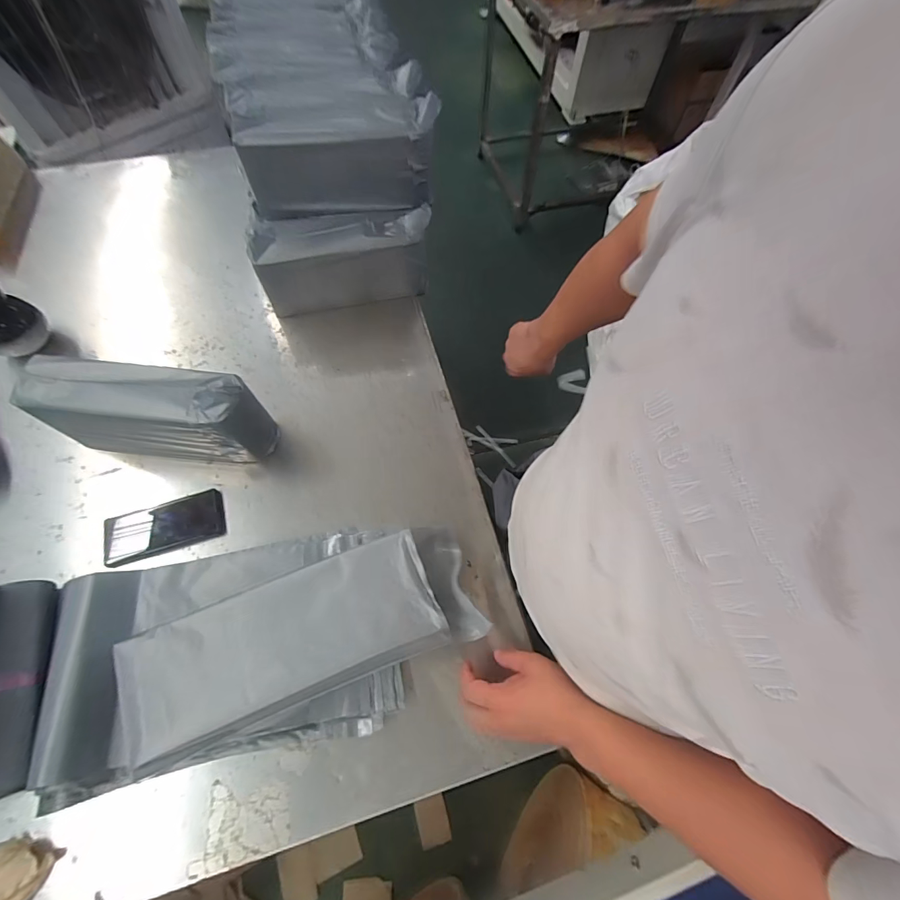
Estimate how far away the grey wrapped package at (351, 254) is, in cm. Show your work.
Edge pixels: (248, 257), (424, 253)
Actual size across the line of sight ≈ 33.4 cm
Apparent size = √((424 − 248)² + (257 − 253)²) = 176 px
Focal length ≈ 410 px
Depth = focal length × actual size / apparent size = 410 × 33.4 / 176 = 77.8 cm
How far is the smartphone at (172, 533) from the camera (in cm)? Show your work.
Edge pixels: (103, 546), (225, 510)
Actual size across the line of sight ≈ 19.3 cm
Apparent size = √((225 − 103)² + (546 − 510)²) = 127 px
Depth = focal length × actual size / apparent size = 410 × 19.3 / 127 = 62.3 cm
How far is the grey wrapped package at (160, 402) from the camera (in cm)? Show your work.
Edge pixels: (10, 397), (276, 423)
Actual size across the line of sight ≈ 40.8 cm
Apparent size = √((276 − 10)² + (423 − 397)²) = 267 px
Depth = focal length × actual size / apparent size = 410 × 40.8 / 267 = 62.7 cm
